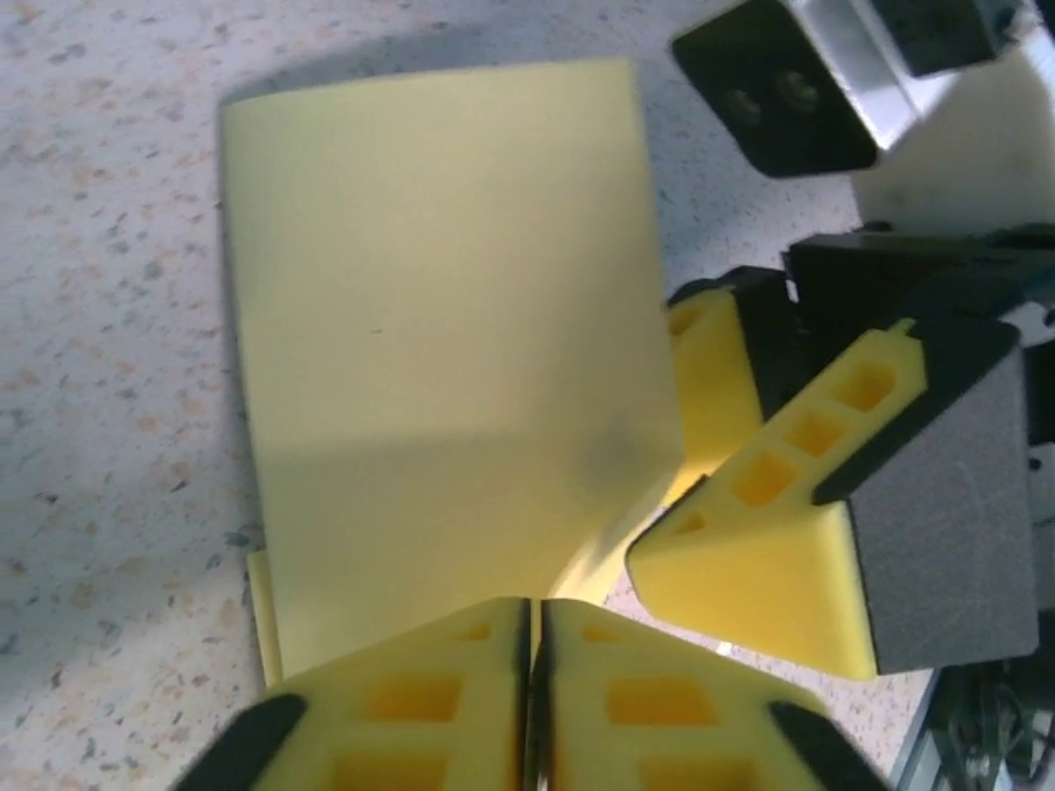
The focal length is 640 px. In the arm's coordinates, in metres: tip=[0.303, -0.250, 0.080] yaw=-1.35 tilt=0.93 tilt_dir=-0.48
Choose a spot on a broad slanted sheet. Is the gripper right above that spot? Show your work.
Broad slanted sheet: at (459, 371)
Spot straight below the gripper: (364, 593)
Error right in the image: about 0.013 m
Error up in the image: about 0.047 m
Image right, in the arm's axes = (cos(yaw), sin(yaw)) = (cos(-1.35), sin(-1.35)) = (0.219, -0.976)
Image up, in the arm's axes = (-sin(yaw), cos(yaw)) = (0.976, 0.219)
Move = error right * image right + error up * image up = 0.013 * (0.219, -0.976) + 0.047 * (0.976, 0.219) = (0.049, -0.002) m
Target = tip + move = (0.303, -0.250) + (0.049, -0.002) = (0.352, -0.252) m
Length of the move = sqrt(0.049^2 + (-0.002)^2) = 0.049 m
Lined up (within 0.02 m)? 0.049 >= 0.02, so no
